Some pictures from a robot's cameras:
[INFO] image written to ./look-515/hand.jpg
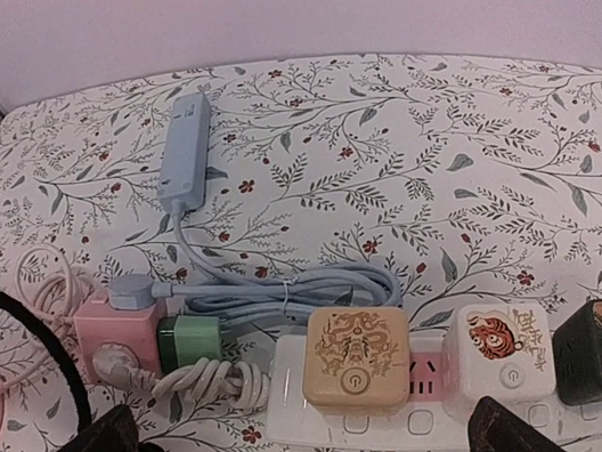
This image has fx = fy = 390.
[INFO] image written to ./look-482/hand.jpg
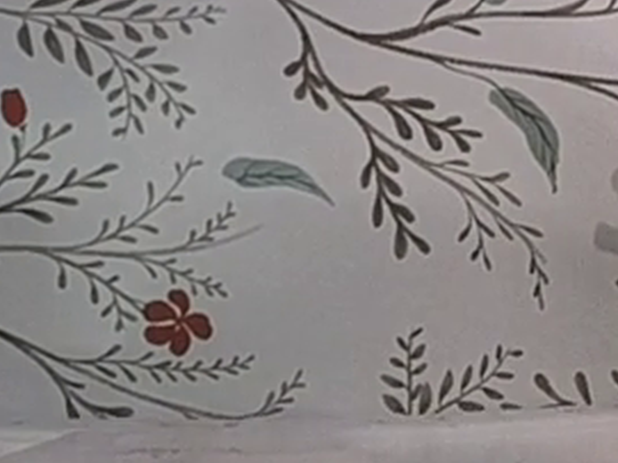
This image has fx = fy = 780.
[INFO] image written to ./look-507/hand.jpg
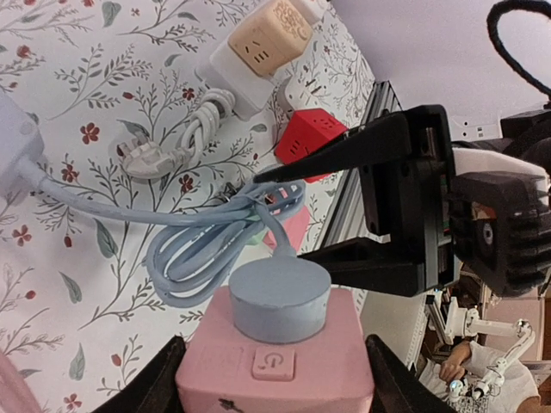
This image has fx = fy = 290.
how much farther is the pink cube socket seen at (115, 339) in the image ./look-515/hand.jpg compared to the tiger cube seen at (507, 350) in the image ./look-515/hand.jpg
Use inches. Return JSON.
{"result_in": 2.4}

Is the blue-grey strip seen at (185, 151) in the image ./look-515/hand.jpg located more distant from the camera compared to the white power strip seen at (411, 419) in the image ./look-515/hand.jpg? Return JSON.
{"result": true}

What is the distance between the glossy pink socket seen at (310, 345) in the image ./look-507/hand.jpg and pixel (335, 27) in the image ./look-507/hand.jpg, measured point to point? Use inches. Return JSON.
{"result_in": 22.9}

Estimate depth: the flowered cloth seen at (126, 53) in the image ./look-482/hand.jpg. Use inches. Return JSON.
{"result_in": 6.9}

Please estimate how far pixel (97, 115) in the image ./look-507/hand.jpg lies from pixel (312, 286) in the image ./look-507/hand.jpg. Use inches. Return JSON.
{"result_in": 8.2}

